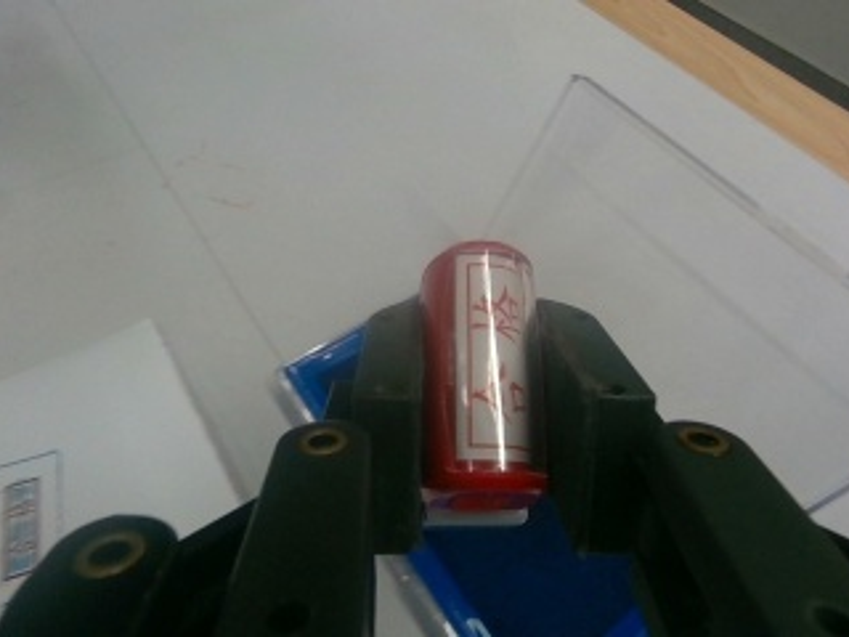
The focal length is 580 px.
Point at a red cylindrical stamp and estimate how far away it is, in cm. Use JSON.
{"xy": [484, 471], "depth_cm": 8.5}
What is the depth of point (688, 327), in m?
0.239
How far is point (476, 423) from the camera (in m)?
0.088
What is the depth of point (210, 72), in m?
0.312
